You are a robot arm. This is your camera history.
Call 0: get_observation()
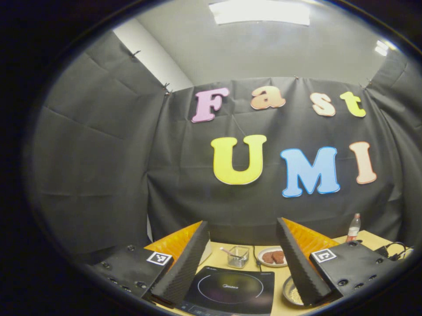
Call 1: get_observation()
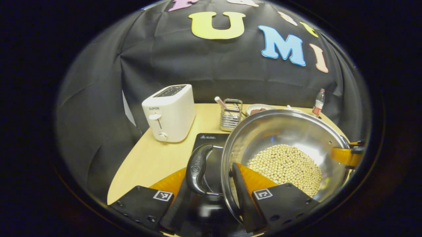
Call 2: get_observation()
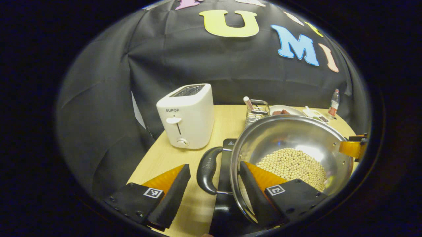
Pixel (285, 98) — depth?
About 53.4cm
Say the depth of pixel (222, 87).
About 56.6cm
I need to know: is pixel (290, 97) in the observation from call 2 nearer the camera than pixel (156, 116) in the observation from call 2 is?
Yep
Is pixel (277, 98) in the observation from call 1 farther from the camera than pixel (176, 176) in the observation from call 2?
Yep
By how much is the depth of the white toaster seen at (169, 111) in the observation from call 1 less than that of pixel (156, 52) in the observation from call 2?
16.0cm
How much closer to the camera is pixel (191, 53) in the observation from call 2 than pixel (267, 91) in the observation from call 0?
45.5cm
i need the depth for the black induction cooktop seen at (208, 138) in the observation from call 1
About 31.5cm
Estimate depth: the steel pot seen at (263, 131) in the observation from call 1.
About 20.2cm
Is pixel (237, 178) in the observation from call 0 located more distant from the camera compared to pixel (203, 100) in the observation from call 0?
Nope
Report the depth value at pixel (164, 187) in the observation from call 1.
About 7.7cm
